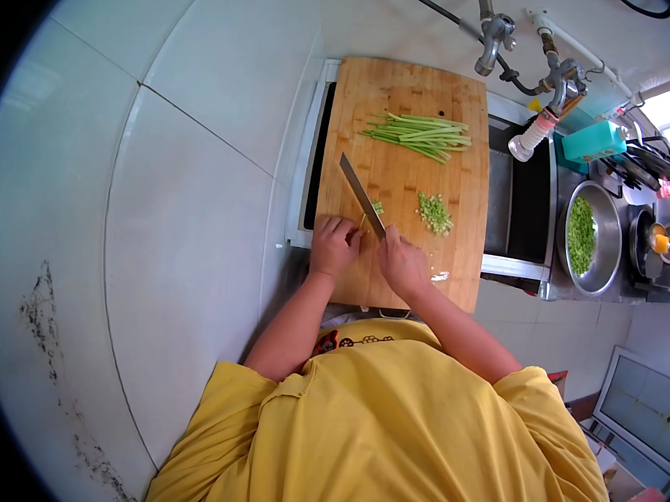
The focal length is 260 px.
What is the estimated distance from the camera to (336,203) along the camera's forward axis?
499 millimetres

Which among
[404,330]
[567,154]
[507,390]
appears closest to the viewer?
[507,390]

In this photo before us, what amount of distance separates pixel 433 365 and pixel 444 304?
0.11 m

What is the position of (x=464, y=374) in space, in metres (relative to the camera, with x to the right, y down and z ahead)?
(0.137, 0.136, 0.231)

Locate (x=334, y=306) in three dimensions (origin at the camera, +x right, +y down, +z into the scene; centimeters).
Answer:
(-0.3, 13.2, 60.3)

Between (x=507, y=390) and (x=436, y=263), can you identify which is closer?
(x=507, y=390)

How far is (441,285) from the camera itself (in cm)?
49.4

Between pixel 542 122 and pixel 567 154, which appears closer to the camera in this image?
pixel 542 122

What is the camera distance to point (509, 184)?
667 millimetres

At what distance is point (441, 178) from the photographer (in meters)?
0.48

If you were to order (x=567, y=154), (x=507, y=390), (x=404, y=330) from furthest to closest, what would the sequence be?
(x=567, y=154) > (x=404, y=330) > (x=507, y=390)

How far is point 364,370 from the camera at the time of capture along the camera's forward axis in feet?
0.95

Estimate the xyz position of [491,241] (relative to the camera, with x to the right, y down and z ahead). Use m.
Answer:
(0.481, -0.030, 0.692)

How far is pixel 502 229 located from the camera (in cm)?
67.9

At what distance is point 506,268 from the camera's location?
1.663 ft

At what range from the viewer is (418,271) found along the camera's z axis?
37.6cm

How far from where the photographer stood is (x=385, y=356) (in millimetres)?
312

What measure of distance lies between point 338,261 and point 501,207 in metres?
0.59

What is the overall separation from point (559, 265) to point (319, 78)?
0.77 metres

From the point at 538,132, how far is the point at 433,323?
33.9 centimetres

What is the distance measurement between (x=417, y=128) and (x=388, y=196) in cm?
16.3

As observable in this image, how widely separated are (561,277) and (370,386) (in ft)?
2.01
